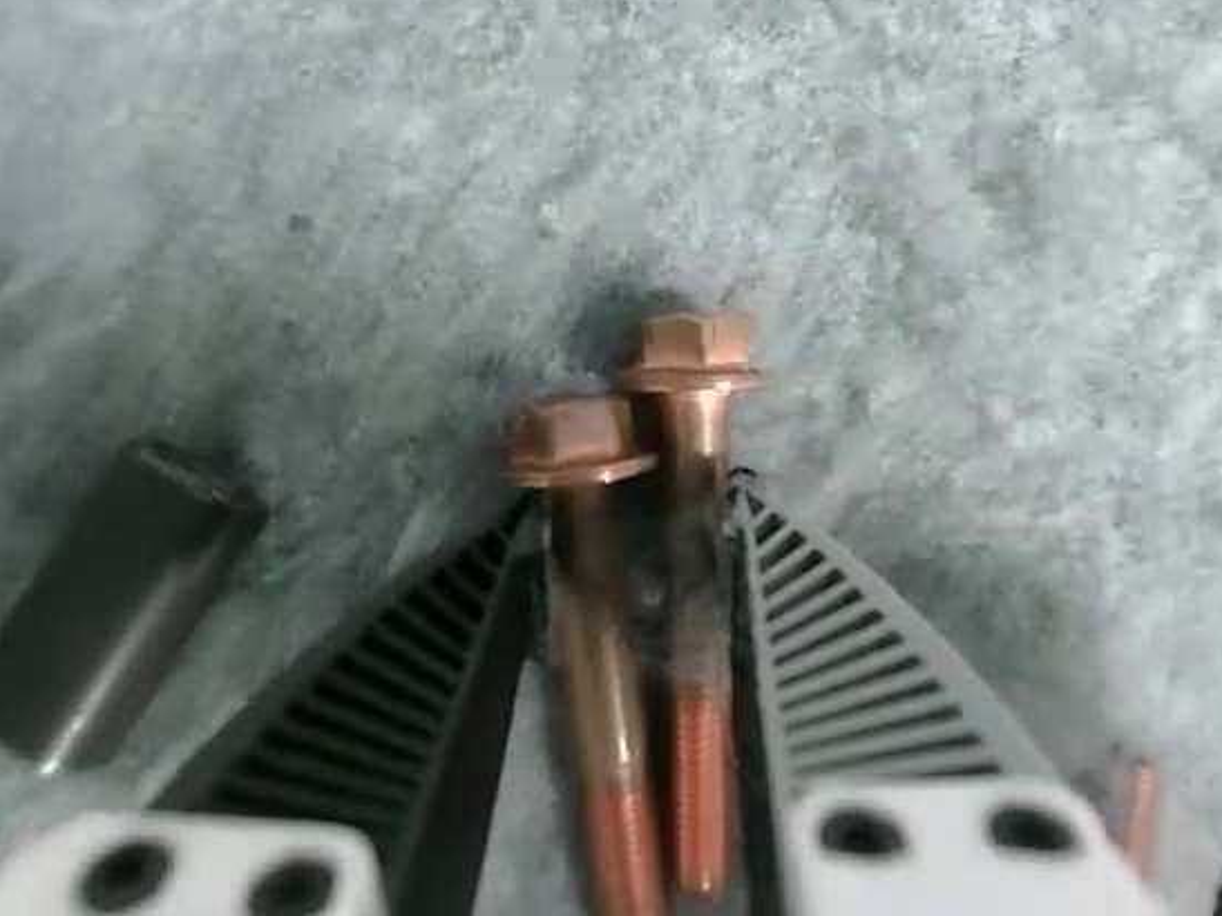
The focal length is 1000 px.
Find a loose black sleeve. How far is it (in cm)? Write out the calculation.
Location: (101, 604)
Endpoints: (45, 561), (182, 651)
Apparent size = √((182 − 45)² + (651 − 561)²) = 164 px
Actual size ≈ 1.7 cm
Distance from the camera = focal length × actual size ÷ apparent size = 1000 × 1.7 ÷ 164 = 10.4 cm
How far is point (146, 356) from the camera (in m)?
0.118
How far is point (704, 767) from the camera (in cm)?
12.1
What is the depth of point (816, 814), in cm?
7.5
